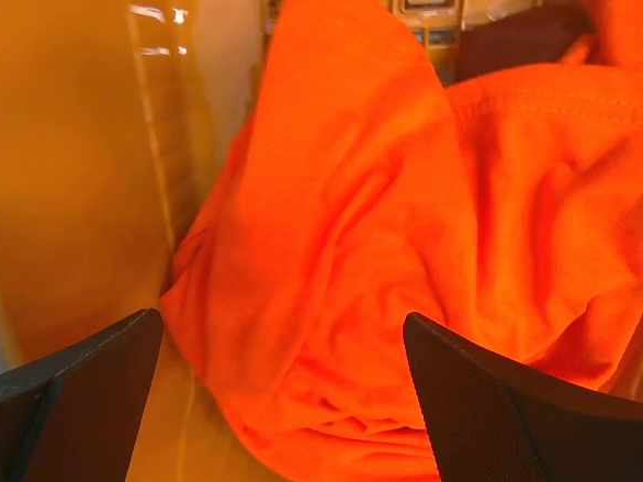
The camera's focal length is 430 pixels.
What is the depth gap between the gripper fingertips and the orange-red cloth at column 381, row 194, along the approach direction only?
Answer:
Approx. 5.6 cm.
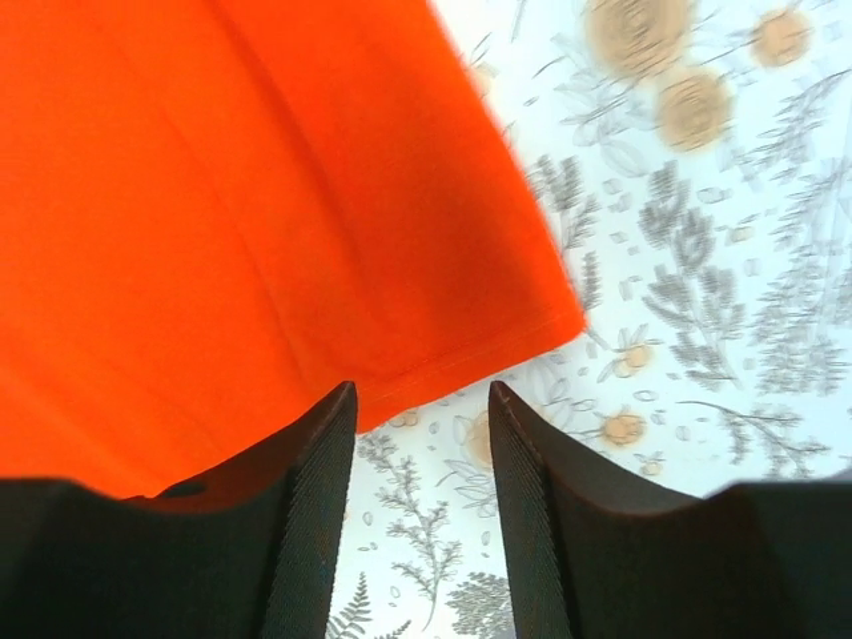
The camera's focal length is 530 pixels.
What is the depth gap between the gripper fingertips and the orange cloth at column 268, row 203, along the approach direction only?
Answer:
Approx. 8.8 cm.
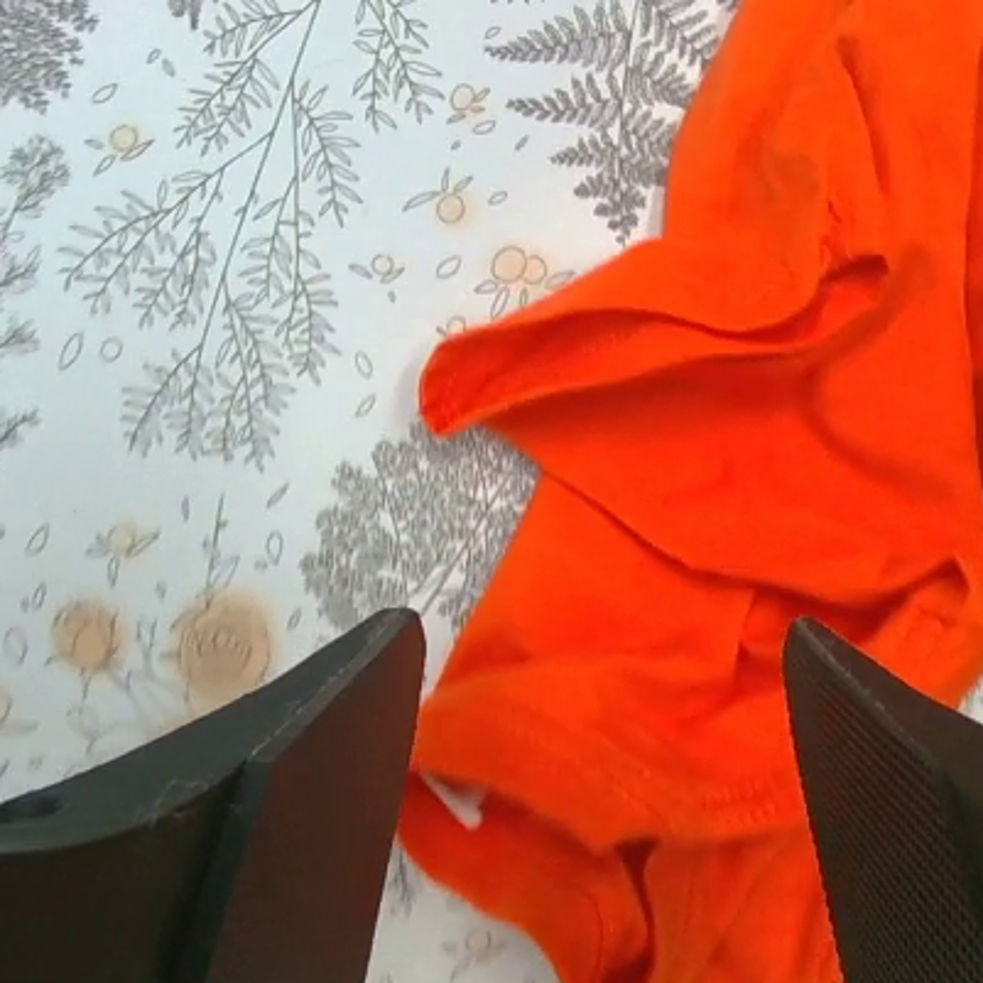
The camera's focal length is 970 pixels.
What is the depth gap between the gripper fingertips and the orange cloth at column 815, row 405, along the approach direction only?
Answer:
Approx. 11.6 cm.
